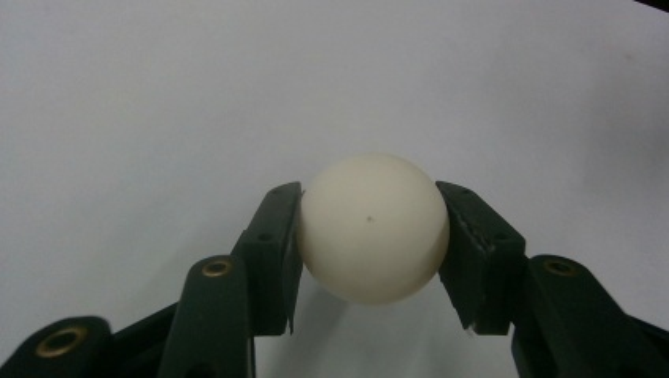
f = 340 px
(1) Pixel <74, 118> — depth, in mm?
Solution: 159 millimeters
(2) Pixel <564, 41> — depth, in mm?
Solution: 237 millimeters
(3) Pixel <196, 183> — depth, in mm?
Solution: 148 millimeters
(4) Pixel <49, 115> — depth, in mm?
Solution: 159 millimeters
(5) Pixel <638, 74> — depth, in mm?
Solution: 225 millimeters
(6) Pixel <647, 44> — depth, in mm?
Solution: 246 millimeters
